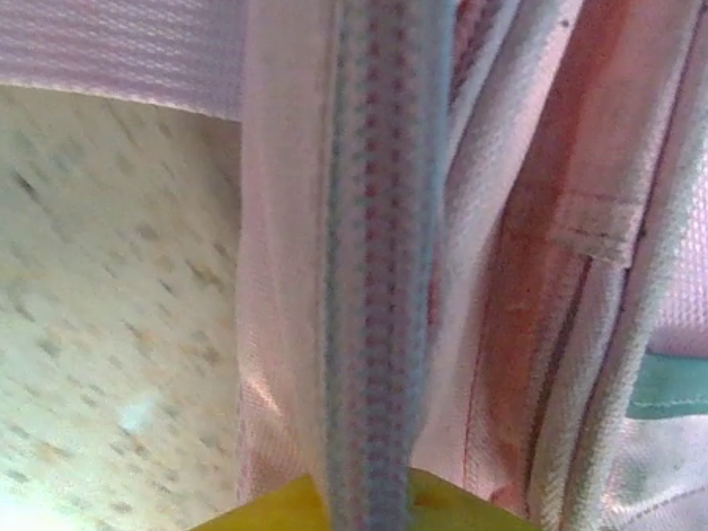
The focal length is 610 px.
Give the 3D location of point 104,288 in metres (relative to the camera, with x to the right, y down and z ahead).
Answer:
(-0.048, 0.004, 0.116)

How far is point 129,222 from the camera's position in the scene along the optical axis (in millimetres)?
115

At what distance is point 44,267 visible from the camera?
0.108 meters

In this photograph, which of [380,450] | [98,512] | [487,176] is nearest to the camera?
[380,450]

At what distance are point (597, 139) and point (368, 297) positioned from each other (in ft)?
0.217

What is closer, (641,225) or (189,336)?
(641,225)

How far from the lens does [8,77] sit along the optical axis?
94 millimetres

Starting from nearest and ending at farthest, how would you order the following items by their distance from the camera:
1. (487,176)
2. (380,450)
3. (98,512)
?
(380,450) → (487,176) → (98,512)

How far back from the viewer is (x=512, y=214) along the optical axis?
0.388ft

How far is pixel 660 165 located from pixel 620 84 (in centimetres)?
1.5

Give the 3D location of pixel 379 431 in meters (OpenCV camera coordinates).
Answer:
(0.003, 0.017, 0.062)

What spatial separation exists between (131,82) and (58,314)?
0.145 feet

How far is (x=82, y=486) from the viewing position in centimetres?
12.6

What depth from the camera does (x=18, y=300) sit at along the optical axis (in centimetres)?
10.6

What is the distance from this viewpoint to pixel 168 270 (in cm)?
12.4

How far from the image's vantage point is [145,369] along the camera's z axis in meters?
0.127

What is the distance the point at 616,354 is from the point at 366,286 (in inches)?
2.66

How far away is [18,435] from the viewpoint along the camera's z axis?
11.4 centimetres

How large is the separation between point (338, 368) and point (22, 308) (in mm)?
73

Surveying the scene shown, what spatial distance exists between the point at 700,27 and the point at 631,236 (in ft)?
0.114

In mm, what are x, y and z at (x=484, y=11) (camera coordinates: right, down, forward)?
(18, -35, 85)

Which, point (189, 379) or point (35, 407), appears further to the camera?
point (189, 379)

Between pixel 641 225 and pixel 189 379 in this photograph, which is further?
pixel 189 379
